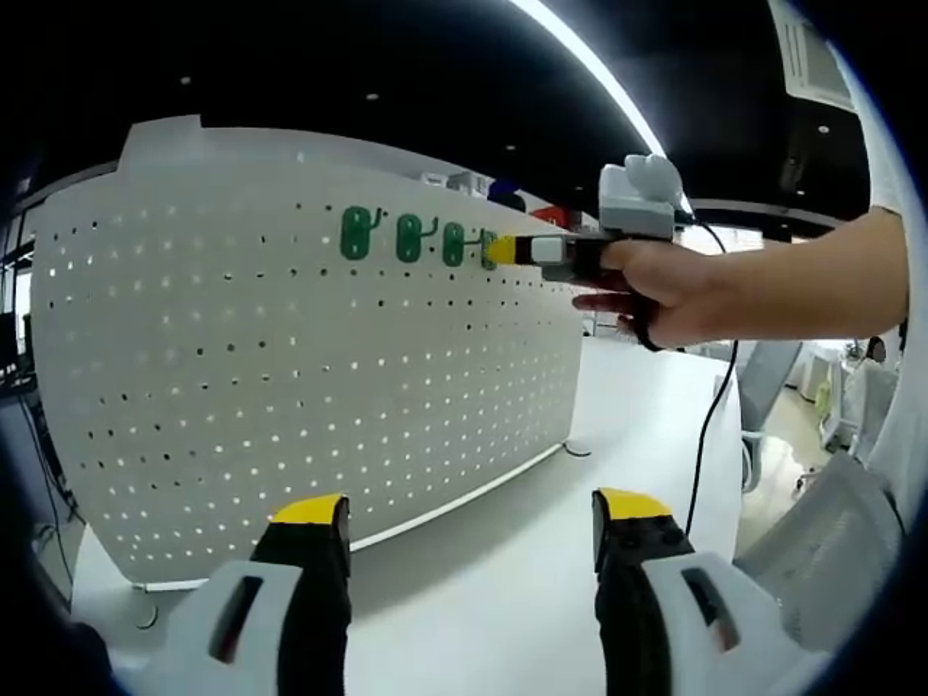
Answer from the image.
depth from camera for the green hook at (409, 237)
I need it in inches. 10.2 inches.
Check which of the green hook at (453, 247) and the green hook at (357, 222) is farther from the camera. The green hook at (453, 247).
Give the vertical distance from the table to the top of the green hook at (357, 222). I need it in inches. 13.3 inches.
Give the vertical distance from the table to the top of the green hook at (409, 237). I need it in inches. 13.3 inches.
